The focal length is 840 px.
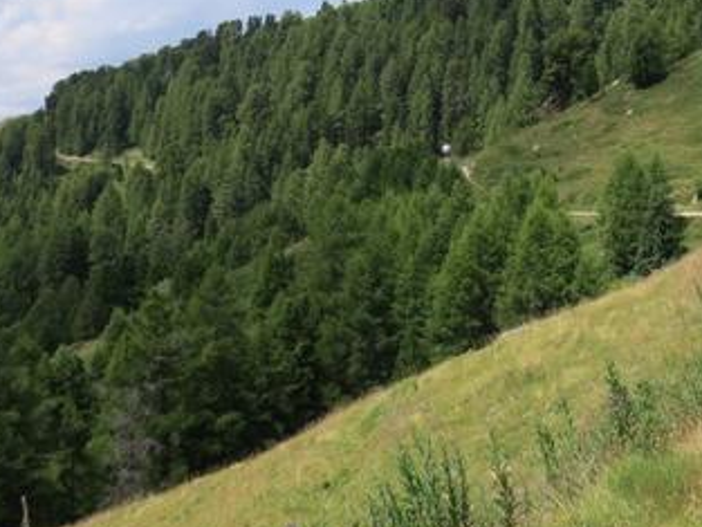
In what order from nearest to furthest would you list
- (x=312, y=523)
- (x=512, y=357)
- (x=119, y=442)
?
(x=312, y=523), (x=512, y=357), (x=119, y=442)

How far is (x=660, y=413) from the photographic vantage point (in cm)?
955

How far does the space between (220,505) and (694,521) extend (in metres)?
20.5

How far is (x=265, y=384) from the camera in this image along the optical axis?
62.6 meters

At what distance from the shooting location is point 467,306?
2393 inches

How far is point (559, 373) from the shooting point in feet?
71.6

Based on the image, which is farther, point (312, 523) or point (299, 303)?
point (299, 303)

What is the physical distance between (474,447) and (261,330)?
47.0 metres

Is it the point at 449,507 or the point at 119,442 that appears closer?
the point at 449,507

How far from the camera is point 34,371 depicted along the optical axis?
216ft

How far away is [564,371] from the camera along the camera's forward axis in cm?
2182

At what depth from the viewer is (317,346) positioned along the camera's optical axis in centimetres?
6695

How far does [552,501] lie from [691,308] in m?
14.8

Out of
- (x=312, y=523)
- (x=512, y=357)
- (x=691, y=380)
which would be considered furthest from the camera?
(x=512, y=357)

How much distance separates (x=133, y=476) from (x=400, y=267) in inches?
1068

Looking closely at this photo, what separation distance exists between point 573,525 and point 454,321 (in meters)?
54.2

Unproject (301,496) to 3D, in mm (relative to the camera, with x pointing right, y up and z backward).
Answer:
(-1204, -5917, -22254)

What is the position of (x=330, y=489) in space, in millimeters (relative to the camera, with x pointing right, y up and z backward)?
(-455, -5677, -21911)

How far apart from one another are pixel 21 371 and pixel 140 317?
10326 mm

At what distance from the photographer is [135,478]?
5368 centimetres

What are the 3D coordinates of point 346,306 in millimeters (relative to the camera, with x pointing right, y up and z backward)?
(-236, -3350, -68805)

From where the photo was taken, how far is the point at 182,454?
188 ft

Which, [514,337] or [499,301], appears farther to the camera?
[499,301]
